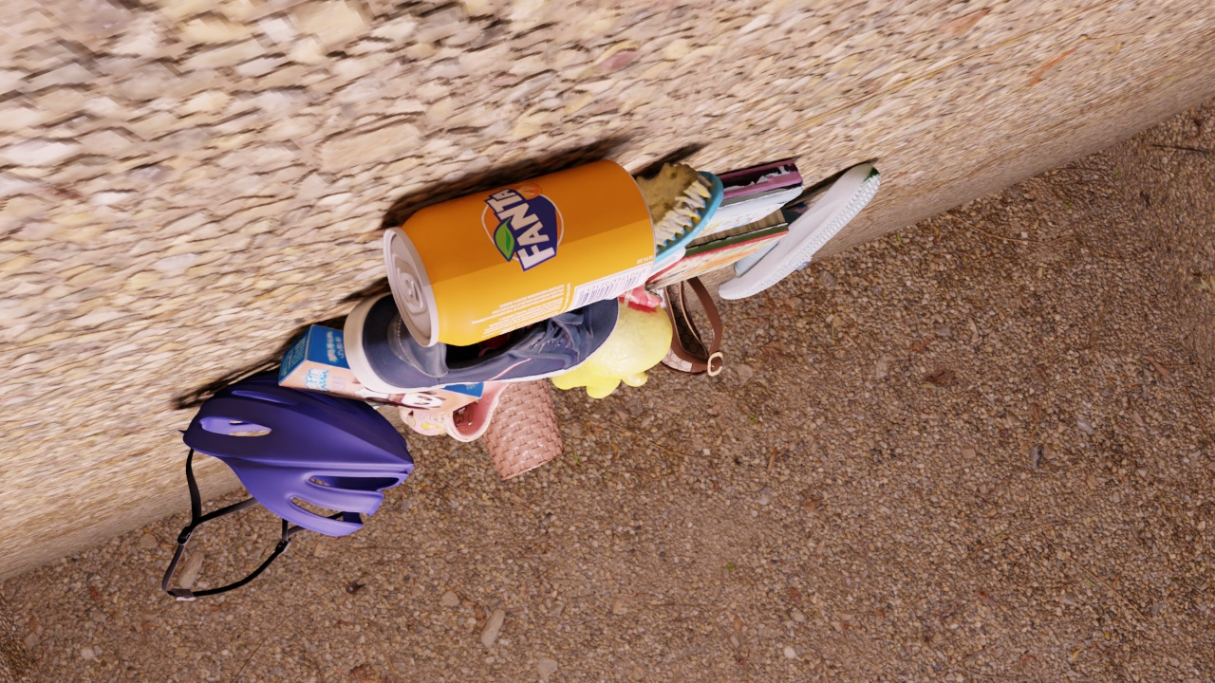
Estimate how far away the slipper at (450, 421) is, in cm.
105.9
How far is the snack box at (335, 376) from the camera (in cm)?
73.7
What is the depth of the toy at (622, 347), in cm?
92.9
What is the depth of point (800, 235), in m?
1.03
